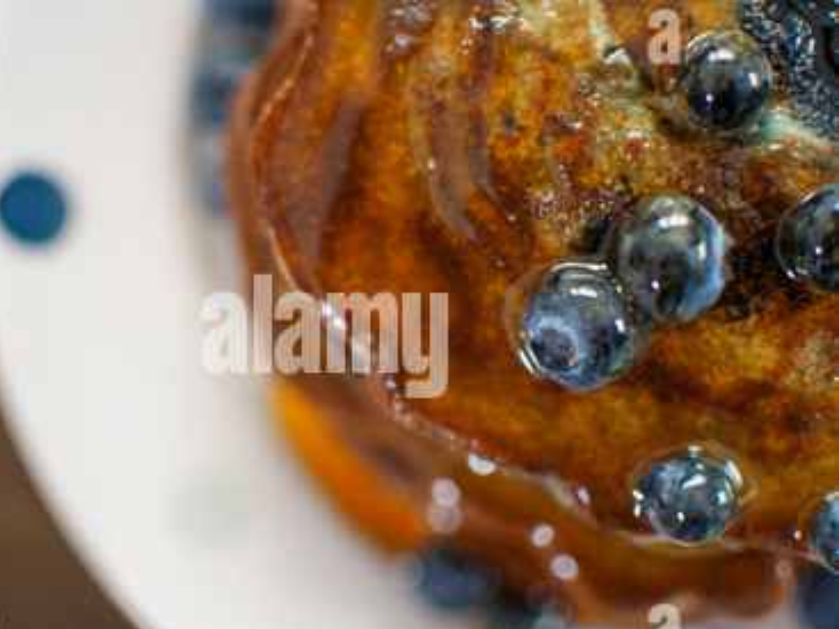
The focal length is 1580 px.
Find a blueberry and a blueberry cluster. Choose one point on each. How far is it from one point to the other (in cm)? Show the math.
Blueberry: pixel (670, 257), depth: about 15.3 cm
Blueberry cluster: pixel (625, 293), depth: about 16.0 cm
Offset across the image: about 0.5 cm
Depth offset = 16.0 - 15.3 = 0.7 cm
Straight-line distance = sqrt(offset across the image^2 + depth offset^2) = sqrt(0.5^2 + 0.7^2) = 0.9 cm
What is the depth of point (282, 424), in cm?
21.7
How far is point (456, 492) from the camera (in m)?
0.216
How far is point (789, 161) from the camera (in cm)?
16.5
